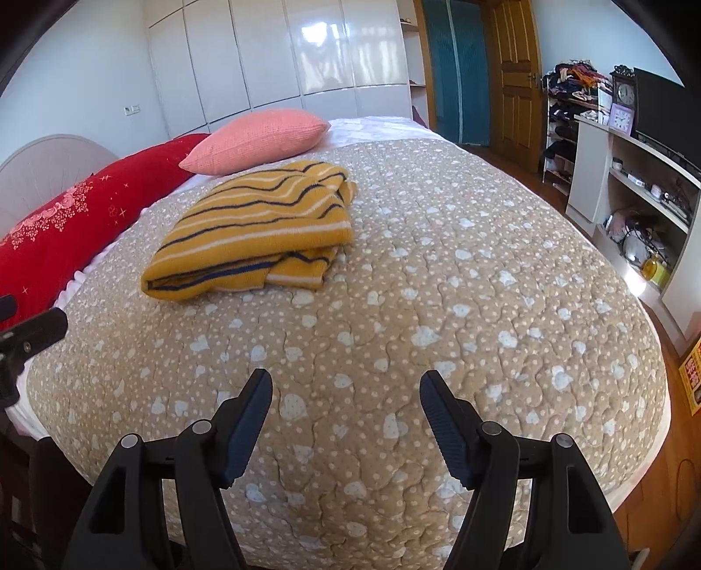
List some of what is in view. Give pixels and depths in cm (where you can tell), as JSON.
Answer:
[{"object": "tan quilt", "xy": [438, 285], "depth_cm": 20.1}, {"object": "long red pillow", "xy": [66, 219]}, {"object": "pink pillow", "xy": [259, 140], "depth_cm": 57.4}, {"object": "yellow striped sweater", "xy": [259, 228], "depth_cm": 20.5}]

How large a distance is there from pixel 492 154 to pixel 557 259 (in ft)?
10.017

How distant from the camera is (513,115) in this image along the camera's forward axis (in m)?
1.833

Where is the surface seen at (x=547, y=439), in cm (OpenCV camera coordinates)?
(11.4, 7.8, 10.6)

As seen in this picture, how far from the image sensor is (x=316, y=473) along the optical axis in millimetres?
125

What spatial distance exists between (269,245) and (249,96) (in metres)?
2.256

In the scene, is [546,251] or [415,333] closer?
[415,333]

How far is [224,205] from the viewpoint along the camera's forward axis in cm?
24.2

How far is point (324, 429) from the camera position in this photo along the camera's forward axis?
139mm

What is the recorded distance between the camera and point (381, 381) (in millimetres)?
153

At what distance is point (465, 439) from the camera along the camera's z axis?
0.222ft

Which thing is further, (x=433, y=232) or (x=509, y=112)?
(x=509, y=112)

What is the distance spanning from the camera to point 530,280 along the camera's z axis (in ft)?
0.619

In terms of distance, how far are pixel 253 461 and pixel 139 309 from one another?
9.34 inches

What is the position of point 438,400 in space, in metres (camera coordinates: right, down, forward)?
(0.034, 0.037, 0.091)

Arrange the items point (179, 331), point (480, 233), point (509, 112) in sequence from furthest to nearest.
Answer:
point (509, 112) → point (480, 233) → point (179, 331)

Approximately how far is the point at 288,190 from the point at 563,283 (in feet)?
0.906

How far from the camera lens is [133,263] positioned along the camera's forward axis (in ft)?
1.186
